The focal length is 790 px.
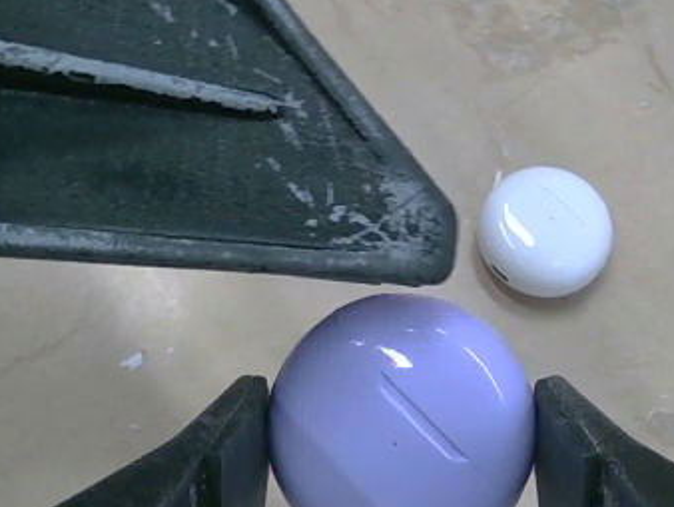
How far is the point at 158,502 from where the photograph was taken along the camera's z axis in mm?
87

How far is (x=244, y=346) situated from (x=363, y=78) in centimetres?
12.0

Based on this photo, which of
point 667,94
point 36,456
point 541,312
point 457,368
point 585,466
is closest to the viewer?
point 585,466

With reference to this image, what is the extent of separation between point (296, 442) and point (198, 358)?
0.488 feet

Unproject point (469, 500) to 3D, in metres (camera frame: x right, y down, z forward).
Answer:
(0.022, 0.042, 0.129)

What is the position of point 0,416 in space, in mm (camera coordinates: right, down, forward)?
(-112, 55, 269)

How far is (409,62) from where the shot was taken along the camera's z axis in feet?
1.070

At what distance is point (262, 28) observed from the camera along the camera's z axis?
11.3 centimetres

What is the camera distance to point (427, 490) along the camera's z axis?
0.130 meters

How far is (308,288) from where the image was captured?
0.288 meters

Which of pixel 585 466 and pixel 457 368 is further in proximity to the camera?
pixel 457 368

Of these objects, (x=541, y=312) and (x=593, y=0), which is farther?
(x=593, y=0)

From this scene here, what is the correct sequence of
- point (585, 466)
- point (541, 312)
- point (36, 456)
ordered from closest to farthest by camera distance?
point (585, 466)
point (36, 456)
point (541, 312)

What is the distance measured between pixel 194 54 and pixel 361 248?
0.035 metres

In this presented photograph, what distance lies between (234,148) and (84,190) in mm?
21

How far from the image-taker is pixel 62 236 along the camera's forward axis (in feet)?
0.330

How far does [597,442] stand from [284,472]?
2.26 inches

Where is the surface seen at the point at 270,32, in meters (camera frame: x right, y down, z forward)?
(-0.009, -0.031, 0.113)

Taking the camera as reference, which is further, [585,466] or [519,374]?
[519,374]

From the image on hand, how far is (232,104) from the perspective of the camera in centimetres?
11.1

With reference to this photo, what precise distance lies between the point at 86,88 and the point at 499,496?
89 millimetres

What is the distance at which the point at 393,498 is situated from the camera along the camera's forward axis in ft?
0.431

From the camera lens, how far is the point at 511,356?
0.443ft
